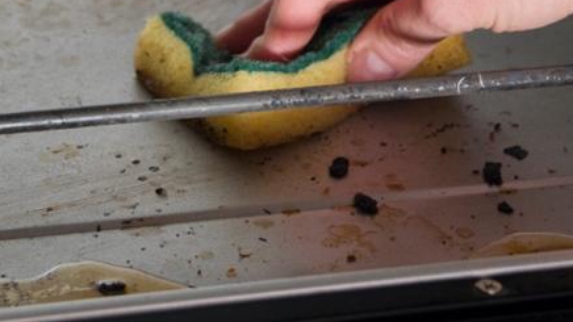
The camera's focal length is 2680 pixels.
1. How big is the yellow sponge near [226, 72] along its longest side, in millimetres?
I'd say 100 mm.
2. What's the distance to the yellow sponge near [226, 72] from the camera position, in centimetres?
Looks like 79.5 cm.
